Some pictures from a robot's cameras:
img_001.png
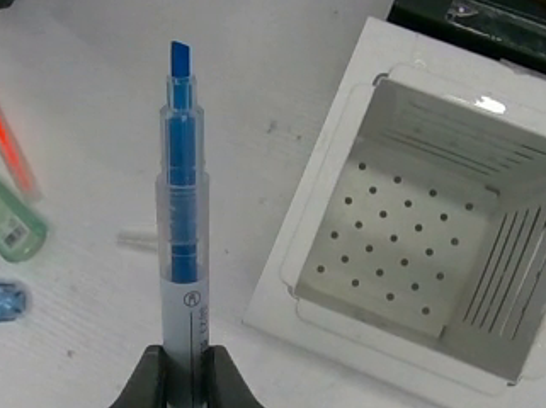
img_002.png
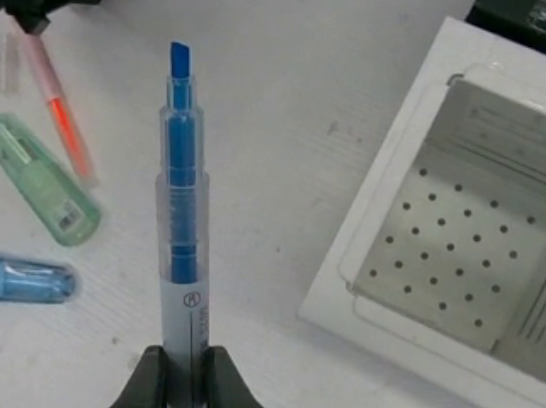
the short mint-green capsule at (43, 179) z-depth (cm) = 34.9
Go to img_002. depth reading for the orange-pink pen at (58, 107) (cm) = 35.8
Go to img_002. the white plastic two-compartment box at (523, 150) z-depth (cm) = 26.3
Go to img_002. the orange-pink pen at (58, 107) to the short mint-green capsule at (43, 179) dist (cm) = 4.0
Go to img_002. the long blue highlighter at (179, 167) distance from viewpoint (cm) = 12.1
